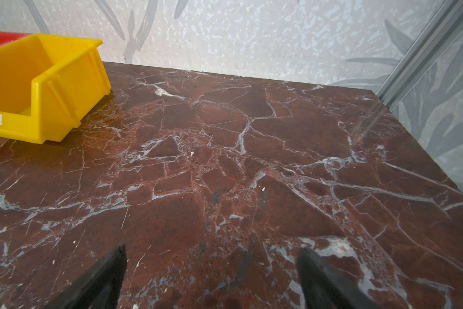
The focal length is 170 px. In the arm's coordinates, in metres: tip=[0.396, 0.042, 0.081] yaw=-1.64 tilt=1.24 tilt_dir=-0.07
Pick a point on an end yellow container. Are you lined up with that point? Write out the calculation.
End yellow container: at (39, 81)
Spot straight below the gripper: (204, 284)
Offset right in the image ~ -0.189 m
Offset up in the image ~ 0.163 m
Image right, in the arm's axes = (cos(yaw), sin(yaw)) = (cos(-1.64), sin(-1.64)) = (-0.069, -0.998)
Image up, in the arm's axes = (-sin(yaw), cos(yaw)) = (0.998, -0.069)
Move = offset right * image right + offset up * image up = -0.189 * (-0.069, -0.998) + 0.163 * (0.998, -0.069) = (0.176, 0.177) m
New position = tip + move = (0.396, 0.042) + (0.176, 0.177) = (0.572, 0.219) m
Distance to move = sqrt(0.176**2 + 0.177**2) = 0.250 m
Lined up (within 0.02 m)? 0.250 >= 0.02, so no
